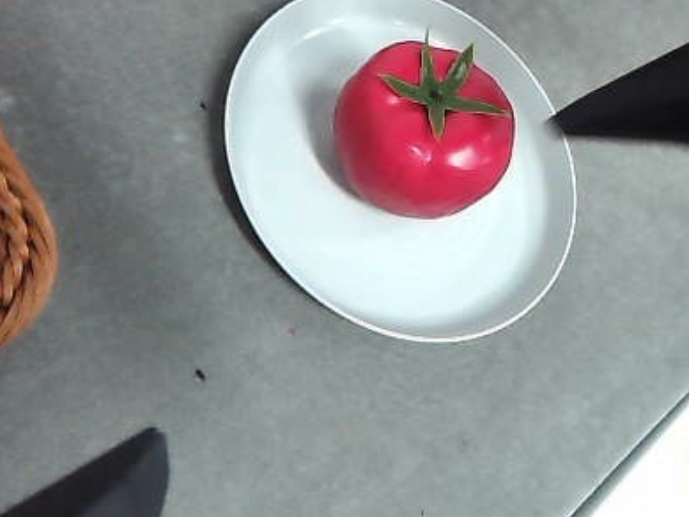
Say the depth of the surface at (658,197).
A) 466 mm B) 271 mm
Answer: A
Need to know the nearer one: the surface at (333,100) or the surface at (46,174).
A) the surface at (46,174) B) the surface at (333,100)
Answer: A
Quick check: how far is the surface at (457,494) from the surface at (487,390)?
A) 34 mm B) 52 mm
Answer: B
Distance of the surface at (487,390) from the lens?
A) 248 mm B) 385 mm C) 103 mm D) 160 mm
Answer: B
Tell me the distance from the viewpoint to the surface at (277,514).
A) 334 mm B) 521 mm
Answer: A
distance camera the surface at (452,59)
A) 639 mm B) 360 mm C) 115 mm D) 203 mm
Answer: B
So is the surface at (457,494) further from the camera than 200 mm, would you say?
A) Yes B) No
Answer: A
